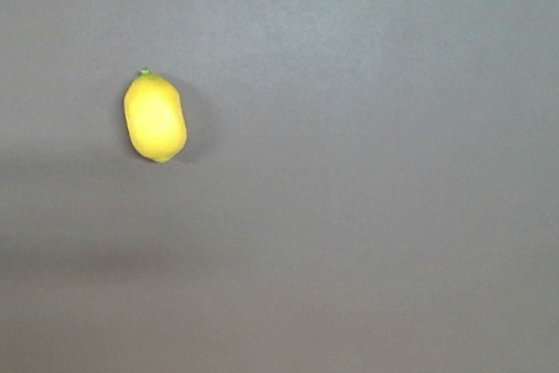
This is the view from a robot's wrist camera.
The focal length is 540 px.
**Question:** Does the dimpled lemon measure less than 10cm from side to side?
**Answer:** Yes.

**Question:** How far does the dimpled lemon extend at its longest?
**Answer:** 9.5cm.

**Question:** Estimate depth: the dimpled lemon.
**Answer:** 52.6cm.

